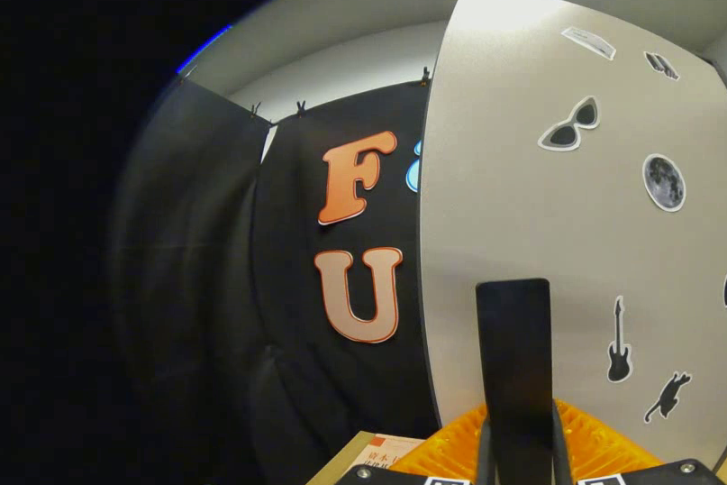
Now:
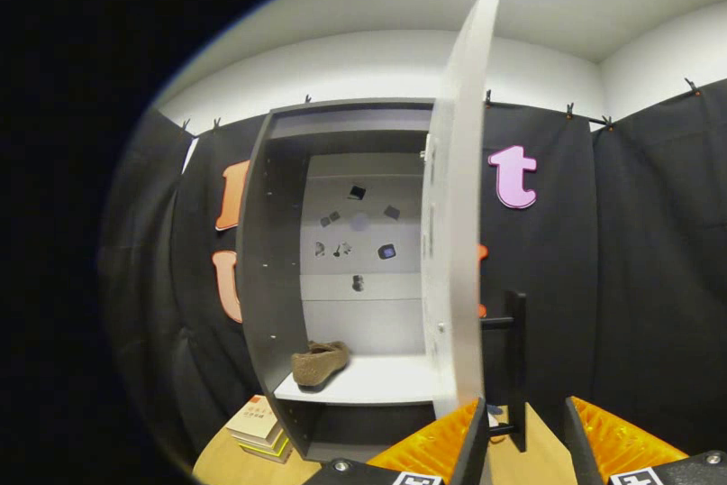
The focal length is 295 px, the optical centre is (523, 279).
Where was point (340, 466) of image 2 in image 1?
on the gripper
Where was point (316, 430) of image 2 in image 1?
hidden
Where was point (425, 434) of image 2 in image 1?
on the gripper
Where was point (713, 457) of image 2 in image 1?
on the gripper
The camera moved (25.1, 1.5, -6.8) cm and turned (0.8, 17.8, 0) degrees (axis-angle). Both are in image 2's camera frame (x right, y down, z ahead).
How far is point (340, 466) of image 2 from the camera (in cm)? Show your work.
In image 1: it moves with the camera, so can't triangulate
Depth by eye ≈ 6.0 cm
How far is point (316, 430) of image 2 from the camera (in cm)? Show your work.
In image 1: hidden, so can't triangulate
Depth by eye ≈ 46.6 cm
